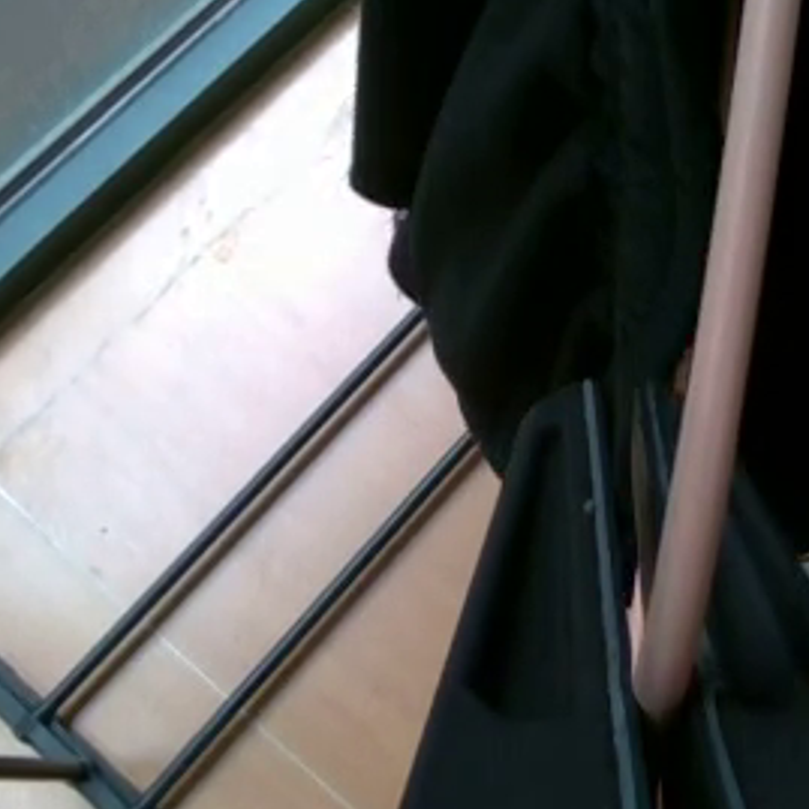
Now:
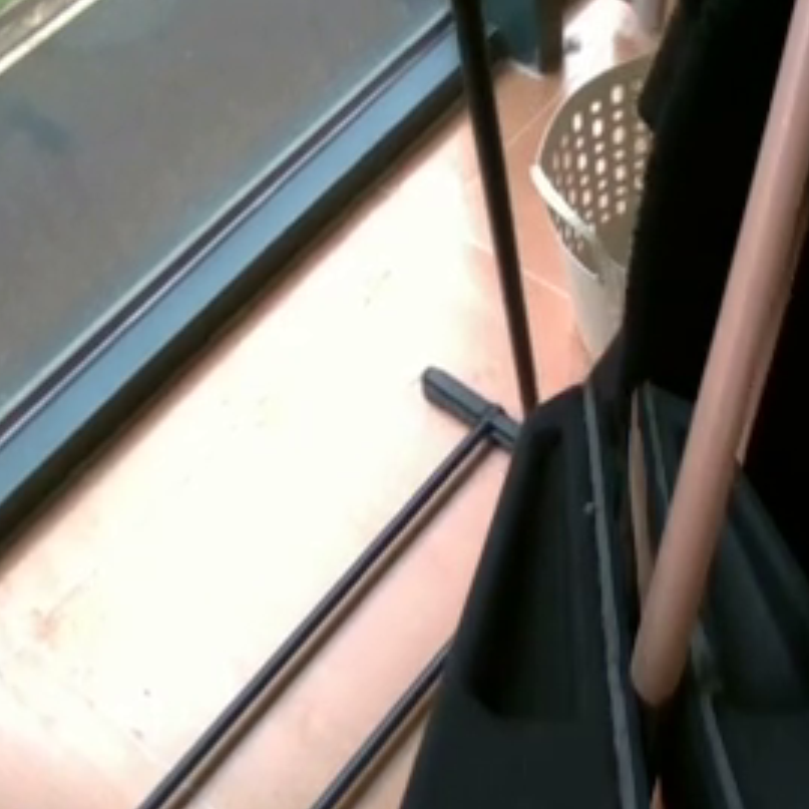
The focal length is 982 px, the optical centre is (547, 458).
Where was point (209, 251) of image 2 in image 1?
[167, 65]
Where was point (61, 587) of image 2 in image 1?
[13, 420]
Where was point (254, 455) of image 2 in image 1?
[215, 291]
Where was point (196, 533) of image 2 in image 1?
[155, 370]
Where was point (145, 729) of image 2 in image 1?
[103, 566]
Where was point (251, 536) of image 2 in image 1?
[211, 376]
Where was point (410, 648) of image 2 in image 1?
[374, 496]
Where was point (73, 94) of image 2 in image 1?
out of view
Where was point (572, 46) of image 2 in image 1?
out of view
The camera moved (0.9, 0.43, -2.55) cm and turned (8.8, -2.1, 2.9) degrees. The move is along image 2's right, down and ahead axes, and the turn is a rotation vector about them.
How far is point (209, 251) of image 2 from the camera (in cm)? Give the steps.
Match in image 1: (167, 65)
Lens distortion: small
Corrected for the turn = (167, 65) rotated by (-8.8, 2.1, -2.9) degrees = (210, 252)
Parallax in x = 210 - 209 = 1 px, too small to triangulate
Depth: about 139.3 cm
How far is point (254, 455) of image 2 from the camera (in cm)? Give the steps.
Match in image 1: (215, 291)
Lens distortion: small
Corrected for the turn = (215, 291) rotated by (-8.8, 2.1, -2.9) degrees = (255, 460)
Parallax in y = 460 - 455 = 5 px, too small to triangulate
Depth: about 130.3 cm
